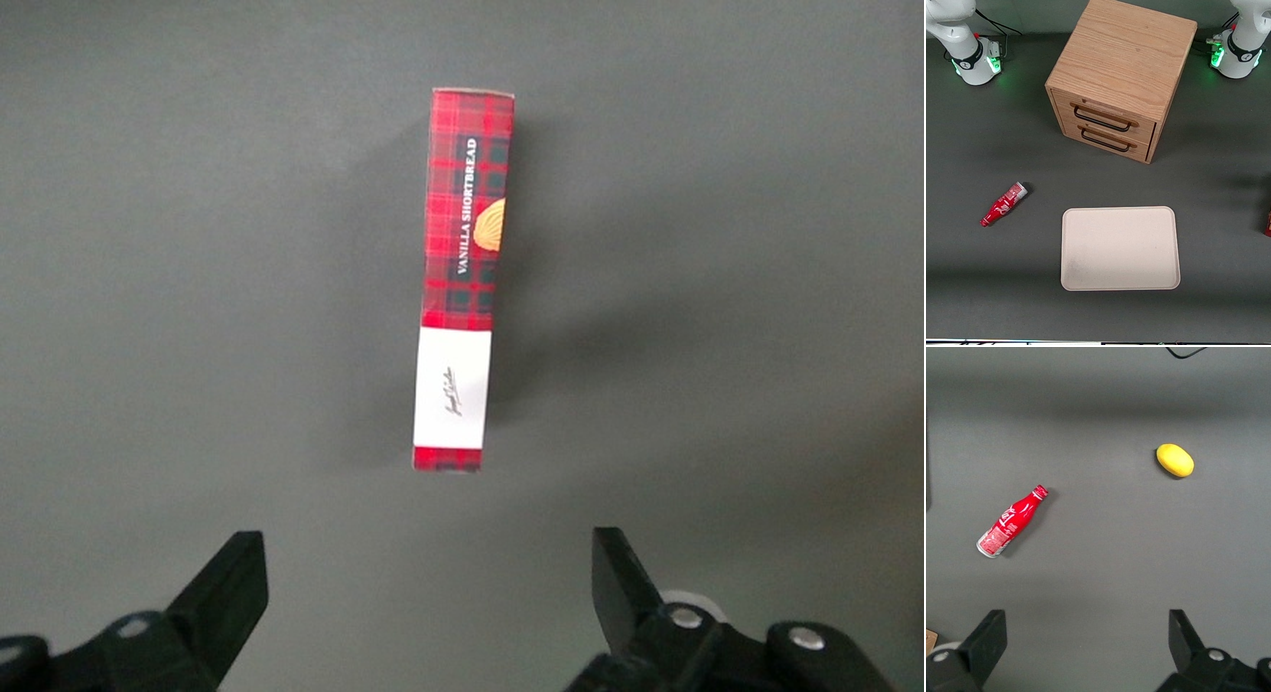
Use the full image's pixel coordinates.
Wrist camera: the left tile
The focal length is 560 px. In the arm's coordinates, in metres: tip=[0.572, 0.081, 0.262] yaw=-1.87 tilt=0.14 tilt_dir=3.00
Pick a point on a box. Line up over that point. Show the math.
Box: pixel (462, 276)
Where the gripper would land: (436, 360)
Error right in the image ≈ 0.015 m
Error up in the image ≈ 0.050 m
Image right, in the arm's axes = (cos(yaw), sin(yaw)) = (cos(-1.87), sin(-1.87)) = (-0.295, -0.956)
Image up, in the arm's axes = (-sin(yaw), cos(yaw)) = (0.956, -0.295)
Move = error right * image right + error up * image up = 0.015 * (-0.295, -0.956) + 0.050 * (0.956, -0.295) = (0.043, -0.029) m
Goal = tip + move = (0.572, 0.081) + (0.043, -0.029) = (0.615, 0.052) m
Length of the move = sqrt(0.043^2 + (-0.029)^2) = 0.052 m
Lined up before the move (within 0.02 m)? 0.052 >= 0.02, so no
